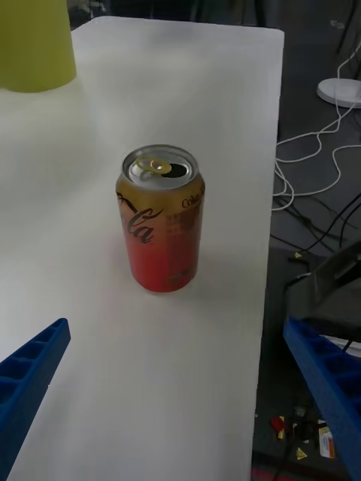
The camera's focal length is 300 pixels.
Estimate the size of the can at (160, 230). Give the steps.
Actual span ≈ 13.0 cm
Edge pixels: (160, 145), (160, 292)
Apparent span = 292 - 145 = 147 px
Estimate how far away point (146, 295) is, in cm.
28.1
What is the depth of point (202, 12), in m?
1.365
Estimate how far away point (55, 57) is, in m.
0.560
